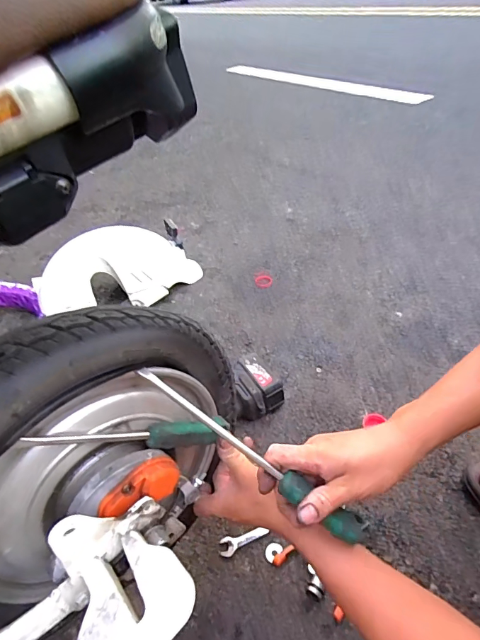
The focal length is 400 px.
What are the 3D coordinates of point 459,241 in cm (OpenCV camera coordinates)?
(63.0, -22.5, 113.8)

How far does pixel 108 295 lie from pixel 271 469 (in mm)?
869

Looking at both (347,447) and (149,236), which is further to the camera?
(149,236)

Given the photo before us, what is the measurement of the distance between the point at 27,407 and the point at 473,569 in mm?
621

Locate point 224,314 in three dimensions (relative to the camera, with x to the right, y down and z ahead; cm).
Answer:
(-3.7, -1.2, 102.0)

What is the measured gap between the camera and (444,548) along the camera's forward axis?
1.875 ft

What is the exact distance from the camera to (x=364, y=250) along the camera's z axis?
45.32 inches

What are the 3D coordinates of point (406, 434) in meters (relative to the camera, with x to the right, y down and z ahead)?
(0.152, 0.104, 0.354)

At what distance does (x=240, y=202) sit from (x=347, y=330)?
2.360 feet

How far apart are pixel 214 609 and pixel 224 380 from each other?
34.8 centimetres

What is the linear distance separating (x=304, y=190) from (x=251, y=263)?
1.608 feet

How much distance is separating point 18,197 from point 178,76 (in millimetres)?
128

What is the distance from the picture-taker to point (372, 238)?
3.918ft

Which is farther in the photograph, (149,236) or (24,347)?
(149,236)

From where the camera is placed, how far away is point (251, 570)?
0.578m

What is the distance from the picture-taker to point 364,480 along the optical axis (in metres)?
0.345

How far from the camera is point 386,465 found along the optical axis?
347mm

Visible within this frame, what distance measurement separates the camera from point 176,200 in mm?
1533

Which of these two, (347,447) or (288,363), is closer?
(347,447)

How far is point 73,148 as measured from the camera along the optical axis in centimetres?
21.7

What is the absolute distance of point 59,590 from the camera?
0.317 metres

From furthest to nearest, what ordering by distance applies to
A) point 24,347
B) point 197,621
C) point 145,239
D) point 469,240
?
point 469,240, point 145,239, point 197,621, point 24,347

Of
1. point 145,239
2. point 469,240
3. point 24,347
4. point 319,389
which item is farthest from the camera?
point 469,240
